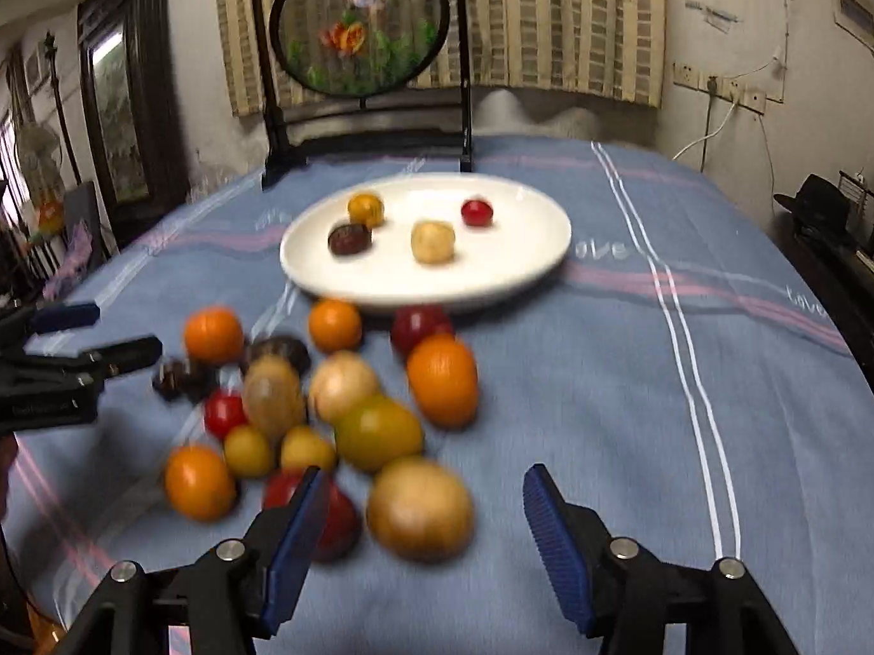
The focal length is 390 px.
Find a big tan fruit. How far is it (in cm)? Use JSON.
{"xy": [421, 509], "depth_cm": 14.2}
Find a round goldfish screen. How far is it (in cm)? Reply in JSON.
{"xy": [364, 42], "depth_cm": 44.6}
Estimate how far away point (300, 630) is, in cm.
13.0
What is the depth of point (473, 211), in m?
0.348
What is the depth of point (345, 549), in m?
0.160
